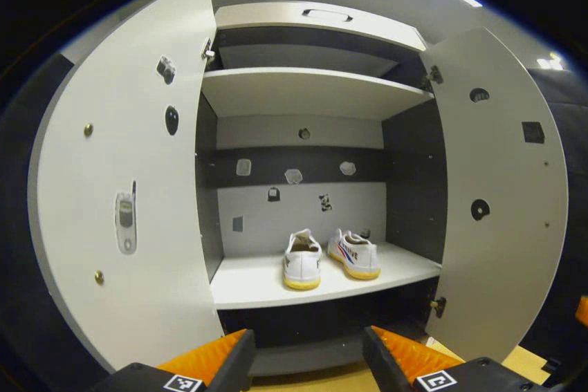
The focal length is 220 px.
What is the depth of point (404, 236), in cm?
55.3
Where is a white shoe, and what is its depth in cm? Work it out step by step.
Location: (306, 267)
Endpoints: (284, 258), (319, 259)
Size in the image = sqrt((319 - 284)**2 + (259 - 258)**2) = 35 px
Physical size ~ 6.2 cm
Distance = focal length * physical size / size in the image = 220 * 6.2 / 35 = 39.0 cm
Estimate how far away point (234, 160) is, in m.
0.544
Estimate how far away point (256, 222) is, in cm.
58.3
